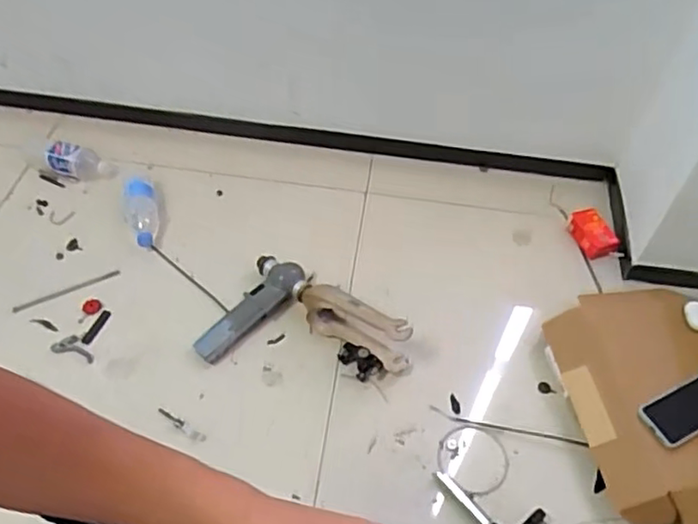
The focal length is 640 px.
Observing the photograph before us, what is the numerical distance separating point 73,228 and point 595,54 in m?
1.186

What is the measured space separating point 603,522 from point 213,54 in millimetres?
1205

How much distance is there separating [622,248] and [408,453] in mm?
665

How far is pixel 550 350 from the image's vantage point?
1204 millimetres

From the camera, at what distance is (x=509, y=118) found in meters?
1.571

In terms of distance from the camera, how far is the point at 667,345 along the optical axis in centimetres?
115.1

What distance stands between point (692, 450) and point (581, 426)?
0.170m

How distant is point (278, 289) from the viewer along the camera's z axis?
1.248 metres

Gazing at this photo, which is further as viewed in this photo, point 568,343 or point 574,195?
point 574,195

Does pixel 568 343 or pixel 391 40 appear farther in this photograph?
pixel 391 40

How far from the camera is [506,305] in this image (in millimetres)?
1396

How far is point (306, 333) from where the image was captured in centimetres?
122.8

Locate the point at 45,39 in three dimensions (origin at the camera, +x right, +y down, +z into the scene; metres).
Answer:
(-0.690, -0.507, 1.459)

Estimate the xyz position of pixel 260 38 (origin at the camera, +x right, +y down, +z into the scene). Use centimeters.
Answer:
(-19.2, -48.6, 139.5)

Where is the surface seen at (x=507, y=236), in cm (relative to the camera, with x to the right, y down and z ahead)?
(36.0, -5.7, 145.4)

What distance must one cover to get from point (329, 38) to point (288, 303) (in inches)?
22.95

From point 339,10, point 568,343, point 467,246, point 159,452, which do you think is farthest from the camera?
point 467,246

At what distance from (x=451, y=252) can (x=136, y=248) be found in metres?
0.684

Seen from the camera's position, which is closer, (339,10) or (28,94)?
(339,10)

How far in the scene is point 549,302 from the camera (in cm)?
137.3

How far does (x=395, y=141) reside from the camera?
1.534 metres

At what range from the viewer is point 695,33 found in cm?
129.7

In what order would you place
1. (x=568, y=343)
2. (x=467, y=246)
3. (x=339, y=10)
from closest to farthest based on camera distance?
(x=568, y=343), (x=339, y=10), (x=467, y=246)
